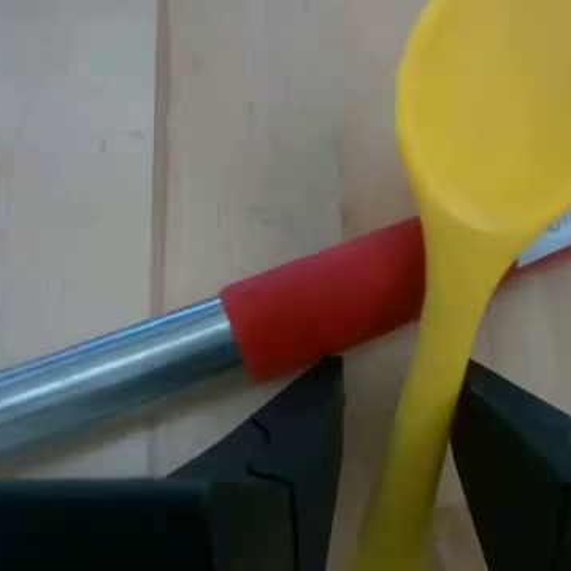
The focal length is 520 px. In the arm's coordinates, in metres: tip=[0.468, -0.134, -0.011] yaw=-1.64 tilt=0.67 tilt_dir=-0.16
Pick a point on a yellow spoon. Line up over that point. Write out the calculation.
Yellow spoon: pixel (511, 64)
Where the gripper would land: (395, 380)
Gap right in the picture ≈ 0.015 m
Gap up in the picture ≈ 0.047 m
Picture right, in the arm's axes = (cos(yaw), sin(yaw)) = (cos(-1.64), sin(-1.64)) = (-0.069, -0.998)
Picture up, in the arm's axes = (-sin(yaw), cos(yaw)) = (0.998, -0.069)
Move = gap right × picture right + gap up × picture up = 0.015 × (-0.069, -0.998) + 0.047 × (0.998, -0.069) = (0.046, -0.018) m
Target = tip + move = (0.468, -0.134) + (0.046, -0.018) = (0.514, -0.152) m
Distance to move = √(0.046² + (-0.018)²) = 0.049 m
Lined up to begin with (within 0.02 m)? 0.049 ≥ 0.02, so no
